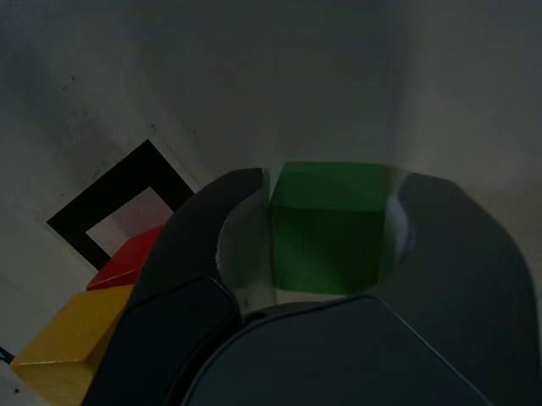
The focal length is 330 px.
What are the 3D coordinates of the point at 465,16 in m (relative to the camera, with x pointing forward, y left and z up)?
(0.108, -0.065, 0.062)

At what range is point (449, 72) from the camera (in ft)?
0.385

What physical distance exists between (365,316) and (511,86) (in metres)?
0.108

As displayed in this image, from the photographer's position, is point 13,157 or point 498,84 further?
point 13,157

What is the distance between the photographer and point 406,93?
12.4 cm

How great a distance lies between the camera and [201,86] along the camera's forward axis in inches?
5.42

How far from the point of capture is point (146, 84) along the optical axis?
0.465 feet

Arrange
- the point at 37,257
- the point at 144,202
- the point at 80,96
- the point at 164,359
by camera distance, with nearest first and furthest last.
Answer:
the point at 164,359, the point at 80,96, the point at 144,202, the point at 37,257

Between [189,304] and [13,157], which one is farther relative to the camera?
[13,157]

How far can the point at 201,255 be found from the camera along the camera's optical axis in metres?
0.077

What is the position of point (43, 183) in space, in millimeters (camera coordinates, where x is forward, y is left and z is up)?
(182, 125, 11)

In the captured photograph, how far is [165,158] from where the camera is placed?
15.9cm

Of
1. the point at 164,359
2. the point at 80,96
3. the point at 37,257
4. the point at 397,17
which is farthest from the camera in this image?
the point at 37,257

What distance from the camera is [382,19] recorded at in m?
0.113

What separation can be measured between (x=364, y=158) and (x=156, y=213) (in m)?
0.111

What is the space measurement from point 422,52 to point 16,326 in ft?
1.108

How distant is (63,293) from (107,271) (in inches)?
3.72

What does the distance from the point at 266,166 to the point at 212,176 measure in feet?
0.089

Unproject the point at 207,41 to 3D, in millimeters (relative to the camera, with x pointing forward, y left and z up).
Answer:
(128, 24, 63)

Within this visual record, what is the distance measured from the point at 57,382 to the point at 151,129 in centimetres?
10.9

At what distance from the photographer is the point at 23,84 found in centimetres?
15.3

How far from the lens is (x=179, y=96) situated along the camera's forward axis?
14.2 cm
